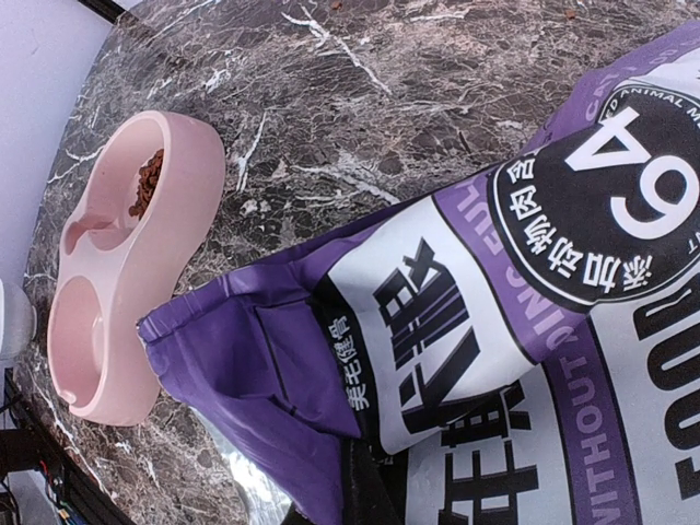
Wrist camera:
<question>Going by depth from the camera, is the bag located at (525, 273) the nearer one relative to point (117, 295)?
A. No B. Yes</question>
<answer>B</answer>
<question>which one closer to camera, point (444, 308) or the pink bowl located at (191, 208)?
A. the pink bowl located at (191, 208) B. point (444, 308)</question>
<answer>B</answer>
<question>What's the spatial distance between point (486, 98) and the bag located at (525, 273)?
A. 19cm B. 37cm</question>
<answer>A</answer>
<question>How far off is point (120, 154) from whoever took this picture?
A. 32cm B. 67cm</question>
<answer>A</answer>
